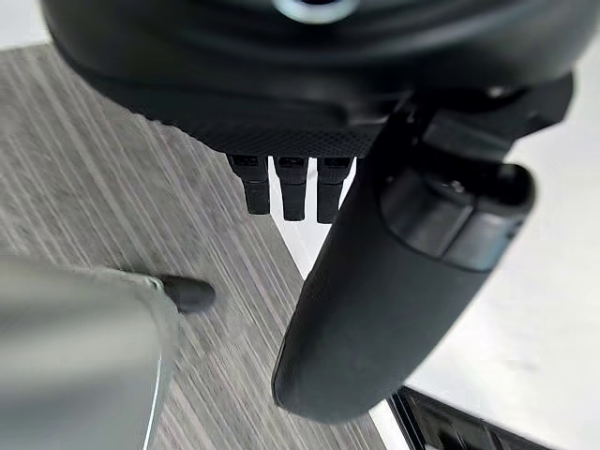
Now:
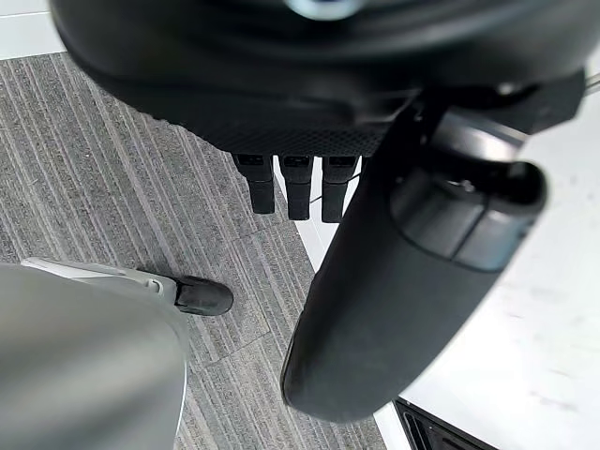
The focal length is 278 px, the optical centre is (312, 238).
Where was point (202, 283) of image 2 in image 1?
[181, 281]
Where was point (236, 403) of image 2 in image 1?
[226, 396]
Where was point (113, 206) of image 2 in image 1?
[81, 209]
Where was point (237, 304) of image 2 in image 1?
[219, 299]
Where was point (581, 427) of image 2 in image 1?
[546, 387]
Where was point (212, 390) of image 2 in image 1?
[201, 386]
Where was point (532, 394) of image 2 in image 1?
[499, 360]
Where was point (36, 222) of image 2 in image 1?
[2, 232]
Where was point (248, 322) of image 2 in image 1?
[232, 316]
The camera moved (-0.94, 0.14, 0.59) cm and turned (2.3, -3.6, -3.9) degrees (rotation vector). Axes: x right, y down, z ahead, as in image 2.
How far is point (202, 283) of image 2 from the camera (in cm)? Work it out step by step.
In image 1: (181, 281)
Lens distortion: small
Corrected for the turn = (181, 281) rotated by (-2.3, 3.6, 3.9) degrees = (198, 283)
Disparity in x = 198 - 202 = -4 px, too small to triangulate
Estimated depth ~ 54.3 cm
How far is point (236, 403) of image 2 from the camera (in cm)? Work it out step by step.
In image 1: (226, 396)
Lens distortion: small
Corrected for the turn = (226, 396) rotated by (-2.3, 3.6, 3.9) degrees = (232, 402)
Disparity in x = 232 - 236 = -4 px, too small to triangulate
Estimated depth ~ 56.7 cm
